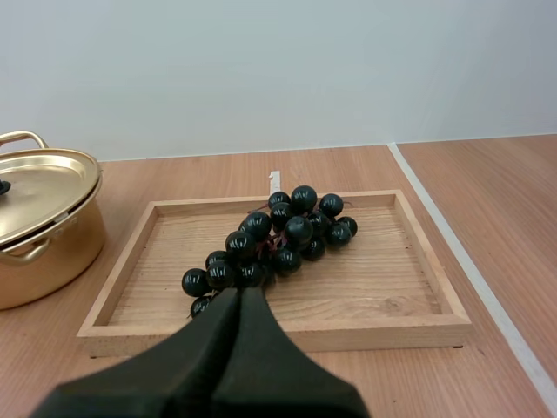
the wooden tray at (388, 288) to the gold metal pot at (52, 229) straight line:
10 inches.
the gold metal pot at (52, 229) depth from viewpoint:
10 inches.
